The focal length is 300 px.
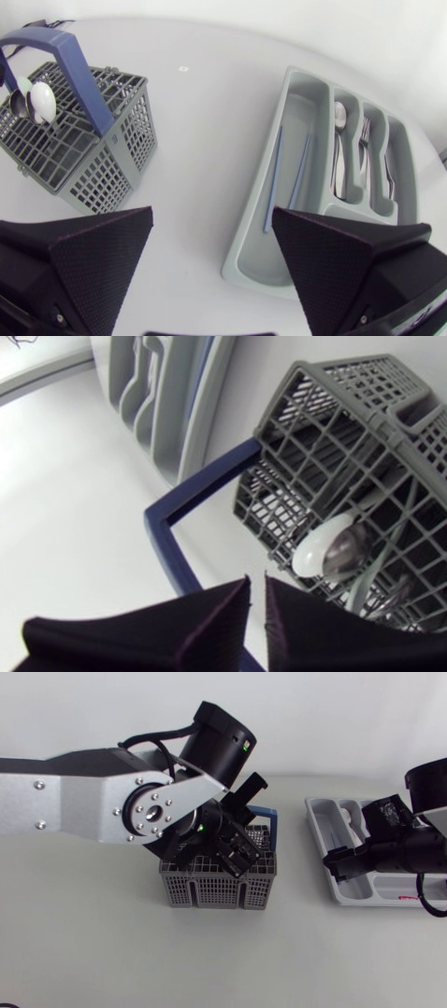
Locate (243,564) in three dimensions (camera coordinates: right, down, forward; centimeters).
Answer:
(3.7, 11.6, 57.1)

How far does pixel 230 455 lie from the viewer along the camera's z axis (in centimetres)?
18.0

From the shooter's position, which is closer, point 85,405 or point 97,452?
point 97,452

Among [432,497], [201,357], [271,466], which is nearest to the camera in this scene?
[432,497]

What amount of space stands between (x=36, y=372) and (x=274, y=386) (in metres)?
0.722

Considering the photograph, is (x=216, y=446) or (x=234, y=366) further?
(x=216, y=446)

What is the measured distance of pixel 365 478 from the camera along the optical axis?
0.140m

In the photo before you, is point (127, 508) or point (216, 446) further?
point (127, 508)

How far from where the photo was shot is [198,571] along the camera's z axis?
0.719 meters

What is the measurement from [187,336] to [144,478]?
1.663 ft

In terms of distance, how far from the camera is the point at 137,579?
686mm

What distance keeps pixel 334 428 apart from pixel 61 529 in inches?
29.75

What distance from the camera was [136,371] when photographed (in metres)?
0.506

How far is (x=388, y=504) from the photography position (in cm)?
14.3

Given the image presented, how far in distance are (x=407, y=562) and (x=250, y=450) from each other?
0.113 m

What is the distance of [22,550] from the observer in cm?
66.0

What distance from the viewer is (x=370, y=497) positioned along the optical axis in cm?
14.5

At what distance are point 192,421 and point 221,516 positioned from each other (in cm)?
21.3

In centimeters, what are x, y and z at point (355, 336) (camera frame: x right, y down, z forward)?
(10.6, -14.3, 21.2)

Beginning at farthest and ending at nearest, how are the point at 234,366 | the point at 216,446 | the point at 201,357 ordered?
the point at 216,446 → the point at 201,357 → the point at 234,366

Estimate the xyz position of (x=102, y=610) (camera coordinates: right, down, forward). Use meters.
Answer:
(-0.282, 0.238, 0.627)

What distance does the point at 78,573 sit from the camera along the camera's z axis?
2.181 feet

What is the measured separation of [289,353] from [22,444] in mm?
931
